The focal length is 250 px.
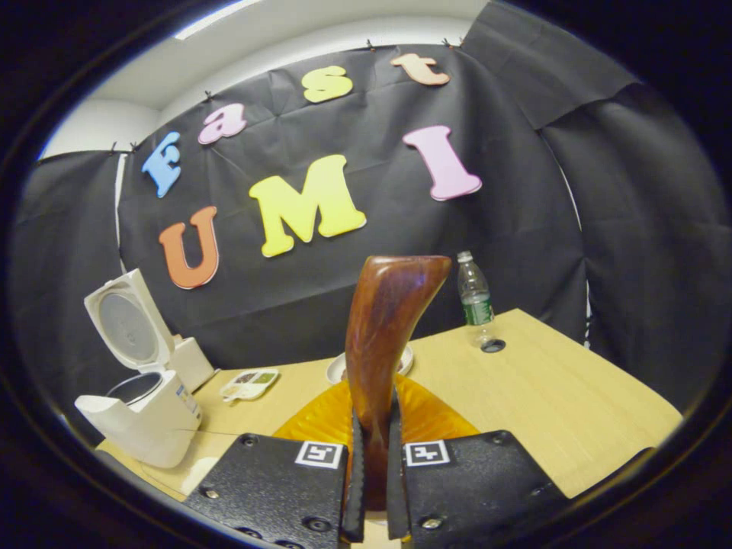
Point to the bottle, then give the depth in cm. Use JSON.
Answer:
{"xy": [474, 297], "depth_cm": 46.5}

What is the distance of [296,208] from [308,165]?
182mm

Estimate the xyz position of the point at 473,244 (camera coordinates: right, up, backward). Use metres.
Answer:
(0.332, 0.108, -0.702)

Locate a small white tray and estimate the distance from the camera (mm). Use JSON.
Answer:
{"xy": [249, 383], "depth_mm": 560}

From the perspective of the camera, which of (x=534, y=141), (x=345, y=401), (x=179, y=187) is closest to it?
(x=345, y=401)

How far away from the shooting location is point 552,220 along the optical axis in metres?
0.643

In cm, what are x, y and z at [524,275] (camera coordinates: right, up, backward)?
(52.7, -0.1, -69.2)

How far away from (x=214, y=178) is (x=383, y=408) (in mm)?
1008

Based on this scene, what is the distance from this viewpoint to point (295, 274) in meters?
0.781

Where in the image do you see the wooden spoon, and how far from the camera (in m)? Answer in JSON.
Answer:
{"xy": [385, 327], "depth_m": 0.080}

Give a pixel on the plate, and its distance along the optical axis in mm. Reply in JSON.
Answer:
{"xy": [338, 370], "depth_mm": 550}

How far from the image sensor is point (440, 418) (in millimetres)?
86

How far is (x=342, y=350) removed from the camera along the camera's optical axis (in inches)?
31.54

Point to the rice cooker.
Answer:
(145,408)

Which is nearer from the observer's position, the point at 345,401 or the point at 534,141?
the point at 345,401

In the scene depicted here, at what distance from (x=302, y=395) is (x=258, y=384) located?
0.536 feet

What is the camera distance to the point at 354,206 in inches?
29.36

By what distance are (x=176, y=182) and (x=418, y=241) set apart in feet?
3.277

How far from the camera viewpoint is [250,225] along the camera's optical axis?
2.530 ft

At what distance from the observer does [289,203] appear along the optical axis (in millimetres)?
766

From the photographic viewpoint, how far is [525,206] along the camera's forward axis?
0.656 metres

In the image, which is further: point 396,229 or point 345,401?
point 396,229
